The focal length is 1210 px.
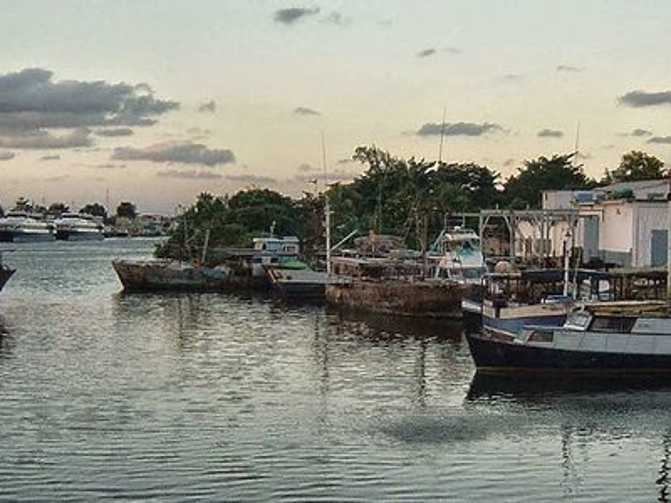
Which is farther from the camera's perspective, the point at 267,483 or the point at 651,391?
the point at 651,391

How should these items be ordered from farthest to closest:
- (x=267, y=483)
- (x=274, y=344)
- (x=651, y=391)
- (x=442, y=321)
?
(x=442, y=321), (x=274, y=344), (x=651, y=391), (x=267, y=483)

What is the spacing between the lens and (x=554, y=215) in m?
68.5

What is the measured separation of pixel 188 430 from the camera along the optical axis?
3178cm

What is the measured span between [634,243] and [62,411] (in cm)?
4162

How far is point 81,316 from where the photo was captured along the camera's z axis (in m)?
67.8

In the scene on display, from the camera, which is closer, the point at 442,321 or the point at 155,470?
the point at 155,470

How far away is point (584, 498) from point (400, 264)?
49618 mm

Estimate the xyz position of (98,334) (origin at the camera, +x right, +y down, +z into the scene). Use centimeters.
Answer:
(-1111, 390, 5738)

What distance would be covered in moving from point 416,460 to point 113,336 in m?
31.3

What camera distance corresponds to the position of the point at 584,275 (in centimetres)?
5067

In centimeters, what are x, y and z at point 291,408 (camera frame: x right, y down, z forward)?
(-129, 458, 3540)

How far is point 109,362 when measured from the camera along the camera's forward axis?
4614cm

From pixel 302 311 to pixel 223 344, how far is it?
19149 millimetres

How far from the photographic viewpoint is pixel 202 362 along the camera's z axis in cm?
4624

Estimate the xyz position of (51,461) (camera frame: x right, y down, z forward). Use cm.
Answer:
(-647, 480, 2795)

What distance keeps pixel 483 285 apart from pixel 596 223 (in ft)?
64.8

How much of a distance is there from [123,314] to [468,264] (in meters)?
20.1

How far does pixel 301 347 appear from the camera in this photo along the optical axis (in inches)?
2040

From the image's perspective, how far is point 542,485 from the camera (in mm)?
25589

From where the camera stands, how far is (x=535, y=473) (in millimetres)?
26636

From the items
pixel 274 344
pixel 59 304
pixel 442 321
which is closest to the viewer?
pixel 274 344
